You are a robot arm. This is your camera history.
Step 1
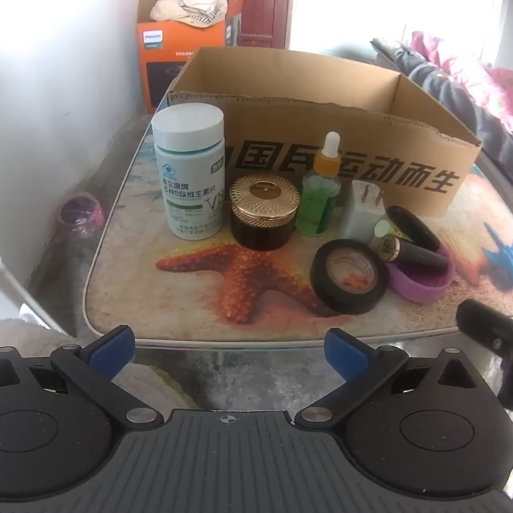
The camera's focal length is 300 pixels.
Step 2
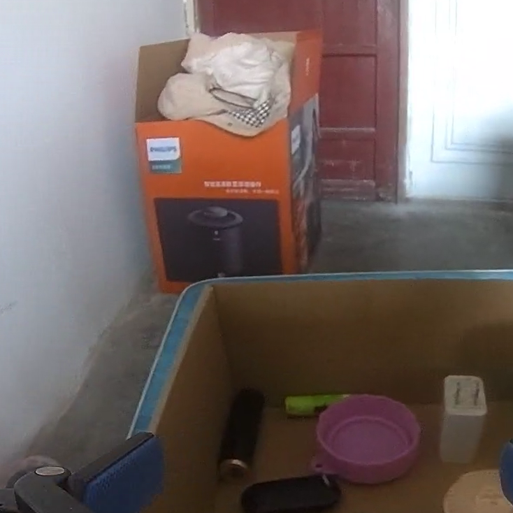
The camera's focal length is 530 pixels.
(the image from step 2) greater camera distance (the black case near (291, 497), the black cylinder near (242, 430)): The black cylinder.
